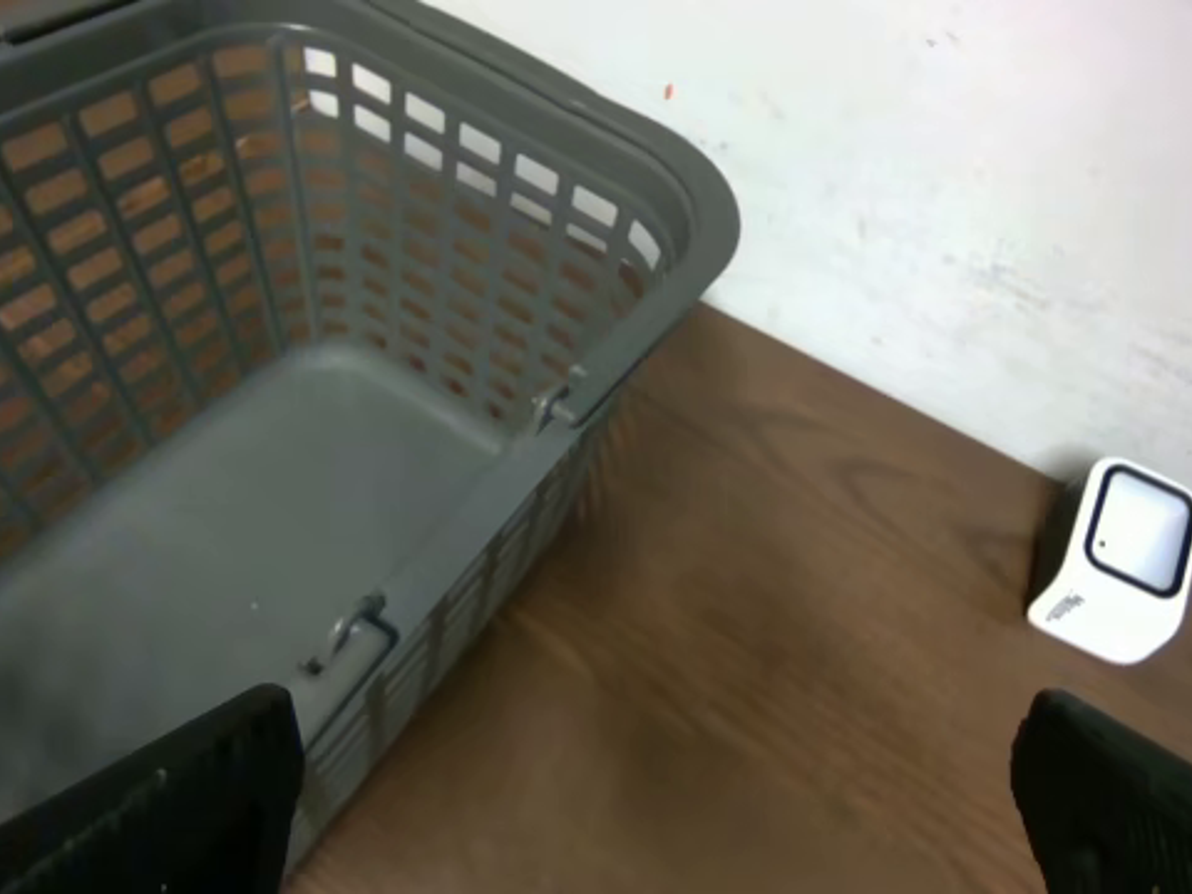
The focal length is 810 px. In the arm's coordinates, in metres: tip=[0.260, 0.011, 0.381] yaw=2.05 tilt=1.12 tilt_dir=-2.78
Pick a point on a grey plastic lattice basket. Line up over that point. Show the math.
Grey plastic lattice basket: at (654, 204)
Spot straight below the gripper: below the picture
Error right in the picture ≈ 0.032 m
Error up in the picture ≈ 0.288 m
Picture right, in the arm's axes = (cos(yaw), sin(yaw)) = (cos(2.05), sin(2.05)) = (-0.461, 0.887)
Picture up, in the arm's axes = (-sin(yaw), cos(yaw)) = (-0.887, -0.461)
Move = error right * picture right + error up * picture up = 0.032 * (-0.461, 0.887) + 0.288 * (-0.887, -0.461) = (-0.270, -0.104) m
Goal = tip + move = (0.260, 0.011) + (-0.270, -0.104) = (-0.010, -0.093) m
Distance to move = sqrt((-0.270)^2 + (-0.104)^2) = 0.289 m
Lined up already (within 0.02 m)? 0.289 >= 0.02, so no
